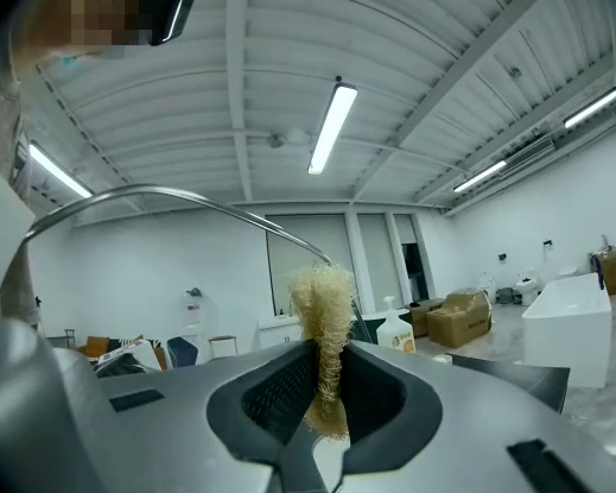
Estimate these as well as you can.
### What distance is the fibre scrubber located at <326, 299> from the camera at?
0.09 m.

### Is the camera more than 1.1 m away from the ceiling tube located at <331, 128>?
Yes.

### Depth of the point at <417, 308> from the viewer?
2.63 m.

